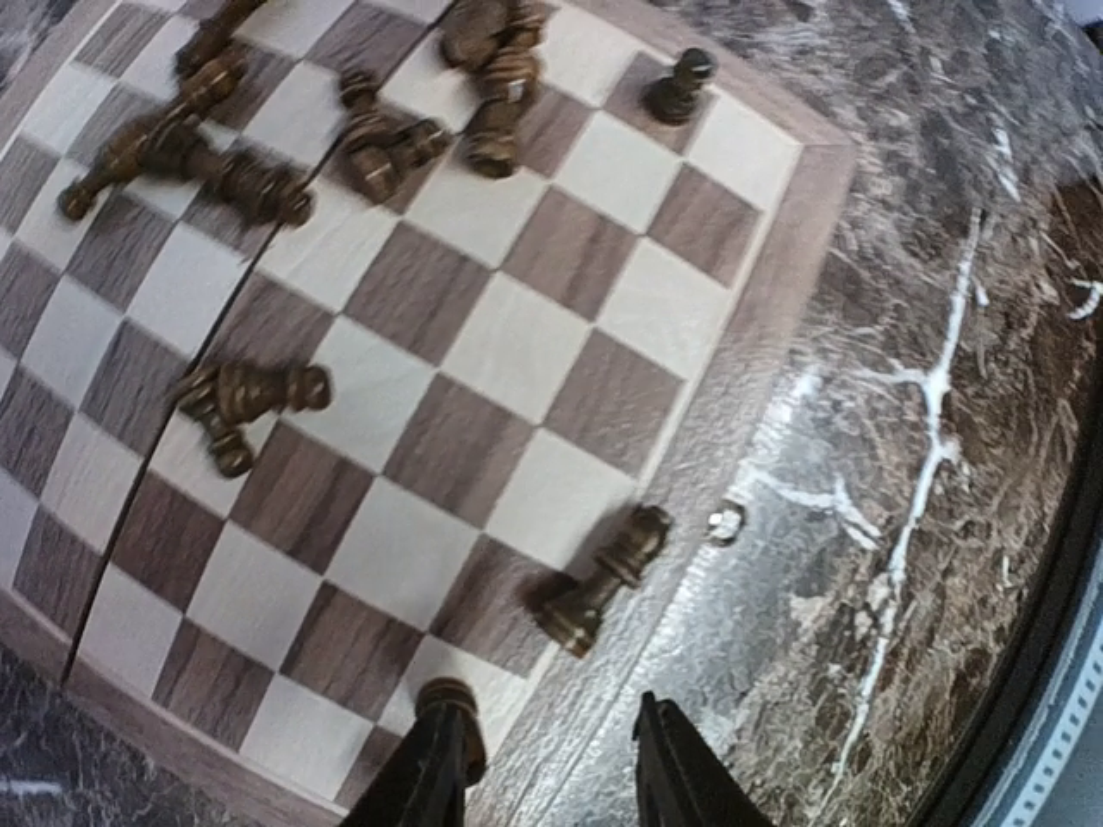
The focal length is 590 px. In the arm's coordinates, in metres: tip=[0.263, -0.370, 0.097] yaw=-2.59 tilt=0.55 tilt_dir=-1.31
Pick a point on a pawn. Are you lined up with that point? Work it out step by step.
Pawn: at (673, 99)
Spot straight below the gripper: (512, 644)
Error right in the image ≈ 0.046 m
Error up in the image ≈ 0.151 m
Image right, in the arm's axes = (cos(yaw), sin(yaw)) = (cos(-2.59), sin(-2.59)) = (-0.852, -0.524)
Image up, in the arm's axes = (-sin(yaw), cos(yaw)) = (0.524, -0.852)
Move = error right * image right + error up * image up = 0.046 * (-0.852, -0.524) + 0.151 * (0.524, -0.852) = (0.040, -0.153) m
New position = tip + move = (0.263, -0.370) + (0.040, -0.153) = (0.303, -0.523) m
Distance to move = sqrt(0.040^2 + (-0.153)^2) = 0.158 m
Lined up (within 0.02 m)? 0.158 >= 0.02, so no
